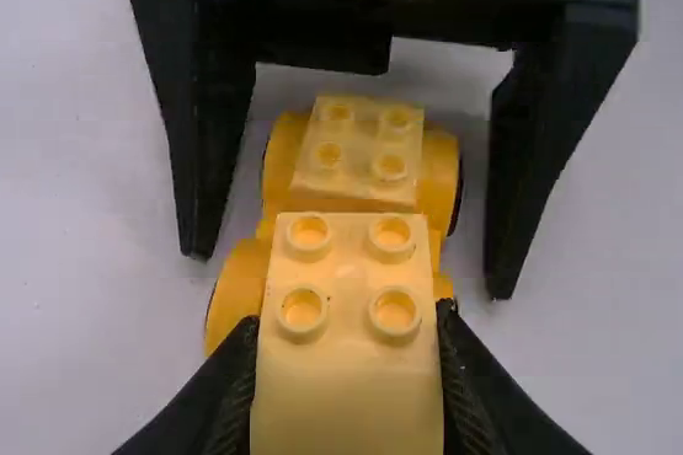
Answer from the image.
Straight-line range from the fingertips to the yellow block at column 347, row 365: 1.5 cm.
